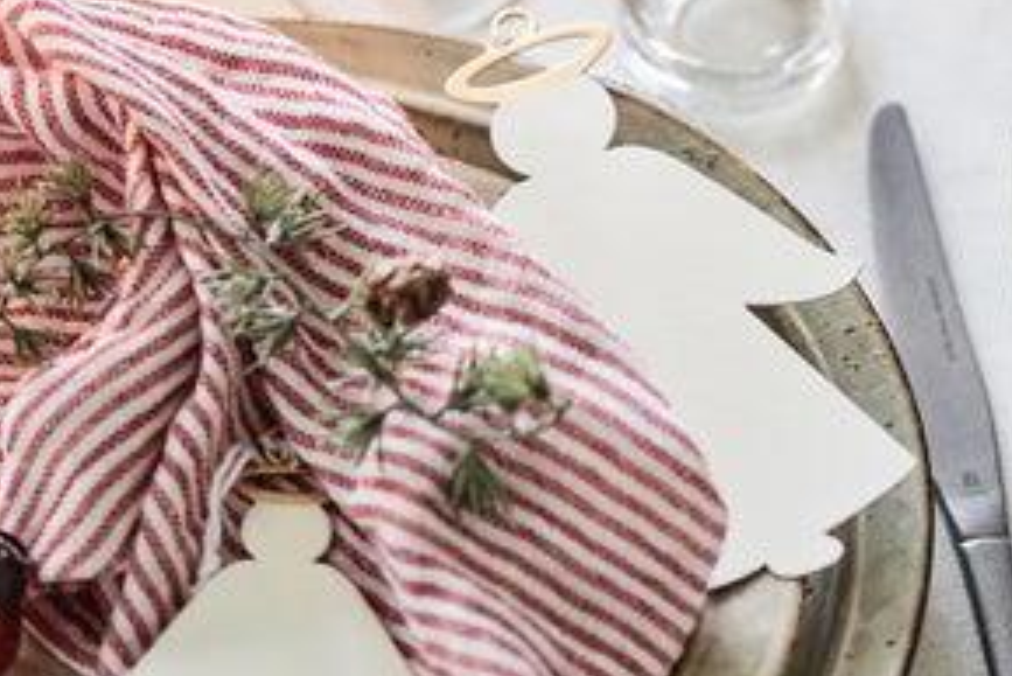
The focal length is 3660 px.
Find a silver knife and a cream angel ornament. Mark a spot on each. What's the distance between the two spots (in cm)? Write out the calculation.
Silver knife: at (989, 576), depth ≈ 79.3 cm
Cream angel ornament: at (691, 306), depth ≈ 80.3 cm
Gap in the image plane ≈ 8.7 cm
Depth gap = 80.3 − 79.3 = 1.0 cm
Straight-line distance = √(gap in the image plane² + depth gap²) = √(8.7² + 1.0²) = 8.8 cm
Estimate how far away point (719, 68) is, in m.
0.912
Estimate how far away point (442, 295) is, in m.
0.752
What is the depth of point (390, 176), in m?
0.783
